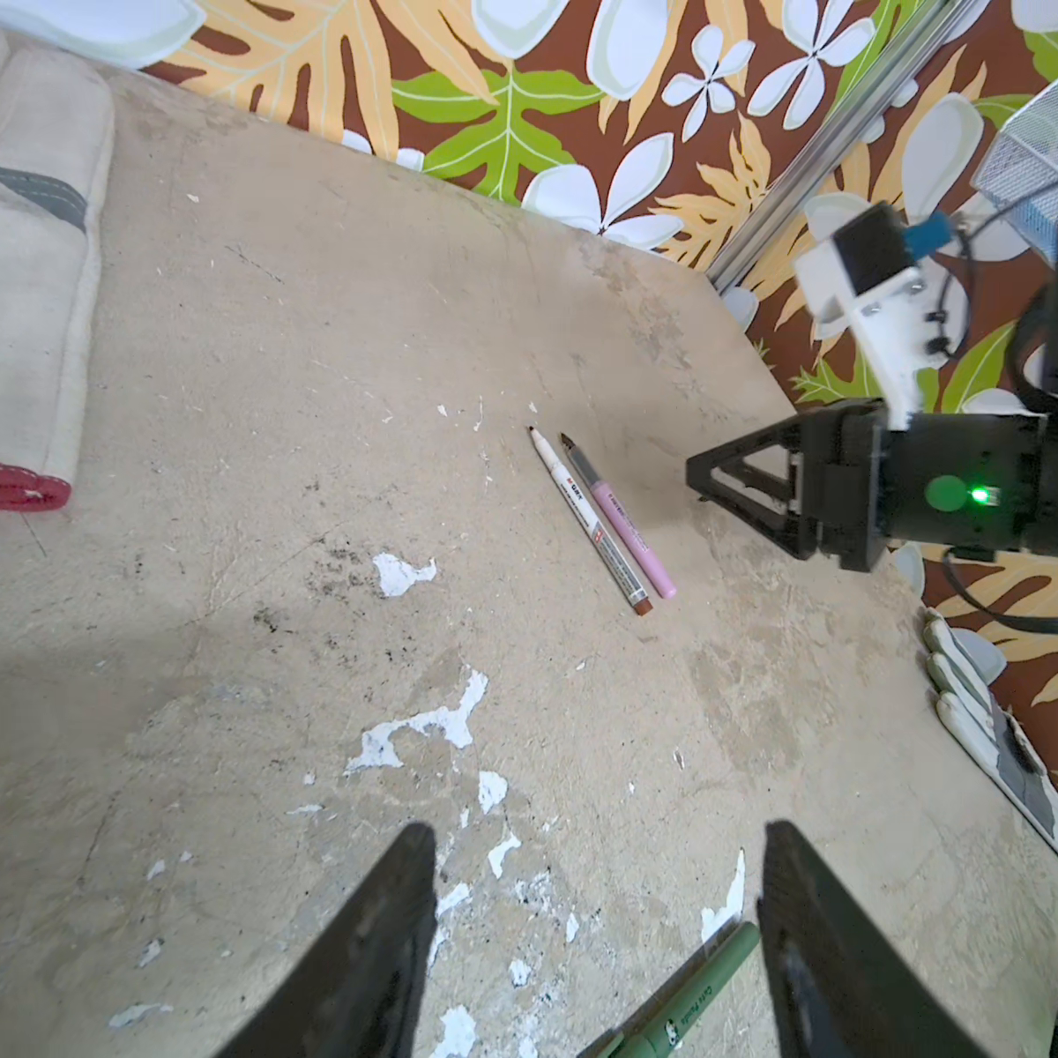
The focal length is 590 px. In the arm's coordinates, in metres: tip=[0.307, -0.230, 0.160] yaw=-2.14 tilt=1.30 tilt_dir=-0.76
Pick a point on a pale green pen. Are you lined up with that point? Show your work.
Pale green pen: pixel (704, 992)
Spot straight below the gripper: (329, 990)
Offset right in the image ≈ 0.148 m
Offset up in the image ≈ 0.010 m
Image right, in the arm's axes = (cos(yaw), sin(yaw)) = (cos(-2.14), sin(-2.14)) = (-0.539, -0.842)
Image up, in the arm's axes = (-sin(yaw), cos(yaw)) = (0.842, -0.539)
Move = offset right · image right + offset up · image up = 0.148 · (-0.539, -0.842) + 0.010 · (0.842, -0.539) = (-0.071, -0.130) m
Goal = tip + move = (0.307, -0.230) + (-0.071, -0.130) = (0.236, -0.360) m
Length of the move = √((-0.071)² + (-0.130)²) = 0.148 m
Lined up (within 0.02 m)? 0.148 ≥ 0.02, so no
